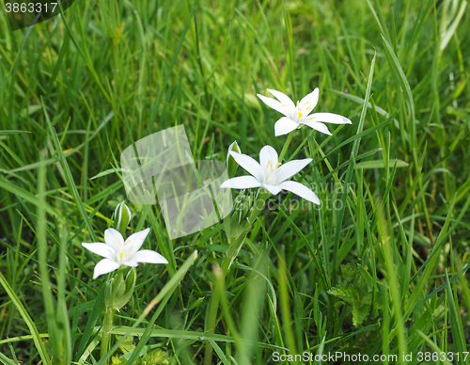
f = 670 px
So how far away from us is the star of bethlehem flower at [271, 174] in this picture?

About 25.9 centimeters

So how far away from us is the flower bud at [239, 216] in this picture?

About 26.5 centimeters

So how far away from us is the green stem at [106, 332] in this picture?

About 26.5 centimeters

So how far away from us is the flower petal at [300, 191] in this picture?

About 24.6 centimeters

So how far away from us is the spot at [7, 105] in this picture?

About 37.3 centimeters

So how far away from us is the spot at [205, 276] in this picture?

About 31.8 centimeters

The flower bud at [239, 216] to the spot at [205, 276], how far?

About 6.3 centimeters

Is the gap between the camera and the spot at [355, 299] smaller than 20 centimeters? (yes/no)

No

